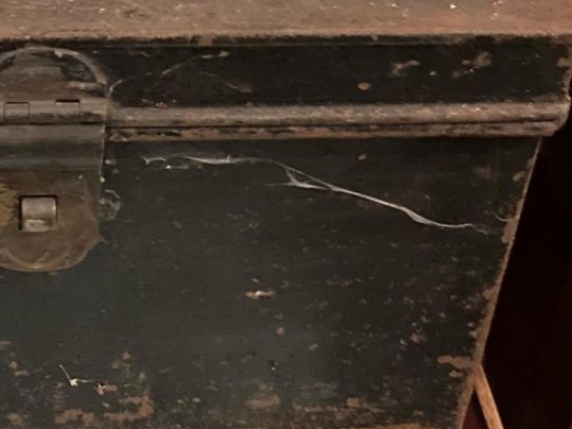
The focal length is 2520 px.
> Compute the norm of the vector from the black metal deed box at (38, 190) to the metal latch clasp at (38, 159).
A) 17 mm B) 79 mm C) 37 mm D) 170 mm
A
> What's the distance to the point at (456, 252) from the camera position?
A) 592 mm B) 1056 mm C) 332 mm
B
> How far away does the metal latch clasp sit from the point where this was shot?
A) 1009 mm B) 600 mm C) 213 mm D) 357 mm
A
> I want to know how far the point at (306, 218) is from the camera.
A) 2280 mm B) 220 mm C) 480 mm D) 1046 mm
D
